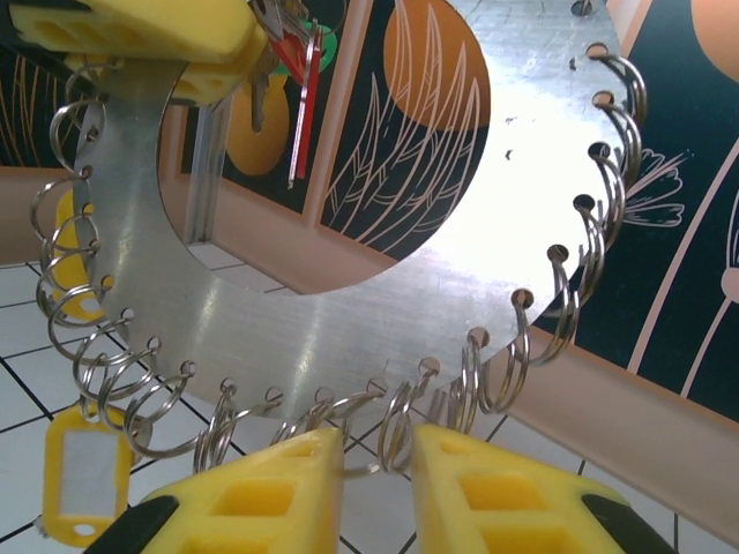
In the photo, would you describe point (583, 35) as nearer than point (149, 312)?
Yes

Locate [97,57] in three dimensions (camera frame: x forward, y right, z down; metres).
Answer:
(0.127, -0.076, -0.063)

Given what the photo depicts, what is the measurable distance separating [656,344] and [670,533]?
195mm

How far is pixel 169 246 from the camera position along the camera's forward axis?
127 mm

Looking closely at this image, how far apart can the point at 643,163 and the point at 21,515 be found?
64.2 cm

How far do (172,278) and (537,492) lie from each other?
105 millimetres

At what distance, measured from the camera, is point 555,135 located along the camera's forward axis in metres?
0.104

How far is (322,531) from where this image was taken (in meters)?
0.065

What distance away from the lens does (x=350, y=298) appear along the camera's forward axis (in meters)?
0.116

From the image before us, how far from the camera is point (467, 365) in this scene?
0.109 m

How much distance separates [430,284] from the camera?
11.1 centimetres

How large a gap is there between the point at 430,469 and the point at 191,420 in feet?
1.373

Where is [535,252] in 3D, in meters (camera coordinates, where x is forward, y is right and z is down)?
(0.106, 0.039, -0.007)

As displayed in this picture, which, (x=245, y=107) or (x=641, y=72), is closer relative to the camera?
(x=641, y=72)

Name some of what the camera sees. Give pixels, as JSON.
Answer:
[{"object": "yellow tag", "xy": [79, 462]}]

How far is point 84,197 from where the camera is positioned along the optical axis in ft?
0.433

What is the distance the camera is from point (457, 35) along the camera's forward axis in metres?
0.587

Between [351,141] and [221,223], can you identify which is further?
[221,223]
